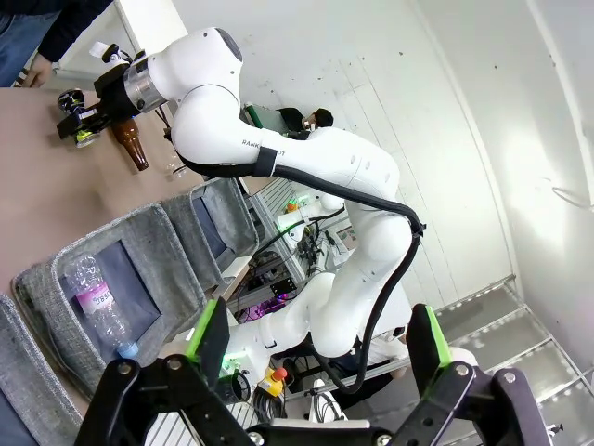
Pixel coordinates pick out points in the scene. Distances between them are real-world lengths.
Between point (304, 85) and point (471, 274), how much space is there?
118.21 inches

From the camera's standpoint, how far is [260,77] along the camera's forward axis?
341.1 cm

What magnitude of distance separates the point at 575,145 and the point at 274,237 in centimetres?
213.7

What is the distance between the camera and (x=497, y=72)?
2.236 metres

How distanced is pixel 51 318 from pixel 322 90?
11.472 ft

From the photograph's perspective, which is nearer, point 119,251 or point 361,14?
point 119,251

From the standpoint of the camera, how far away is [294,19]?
3.117 meters

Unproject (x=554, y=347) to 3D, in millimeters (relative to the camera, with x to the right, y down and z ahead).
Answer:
(2747, 1277, 2668)

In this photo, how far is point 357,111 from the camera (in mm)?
3409

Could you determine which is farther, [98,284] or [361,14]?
[361,14]

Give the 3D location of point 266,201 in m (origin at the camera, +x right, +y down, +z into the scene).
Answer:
(-0.186, -0.166, 2.080)

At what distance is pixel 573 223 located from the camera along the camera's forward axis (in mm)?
2028

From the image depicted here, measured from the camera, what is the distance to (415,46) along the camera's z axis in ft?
10.089

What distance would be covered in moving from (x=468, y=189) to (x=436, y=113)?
0.919 metres

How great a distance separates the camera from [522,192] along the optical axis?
8.969ft

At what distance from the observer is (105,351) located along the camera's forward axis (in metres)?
0.426

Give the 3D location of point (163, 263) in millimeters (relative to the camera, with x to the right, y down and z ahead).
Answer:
(-244, 65, 584)

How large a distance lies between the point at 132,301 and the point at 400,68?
350.8 cm

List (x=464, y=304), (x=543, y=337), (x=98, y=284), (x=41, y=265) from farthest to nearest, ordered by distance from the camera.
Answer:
(x=464, y=304), (x=543, y=337), (x=98, y=284), (x=41, y=265)

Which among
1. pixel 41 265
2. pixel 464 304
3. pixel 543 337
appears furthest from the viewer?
pixel 464 304

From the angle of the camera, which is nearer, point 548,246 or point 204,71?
point 204,71

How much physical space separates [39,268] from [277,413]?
0.916 metres

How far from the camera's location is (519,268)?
3.360 m
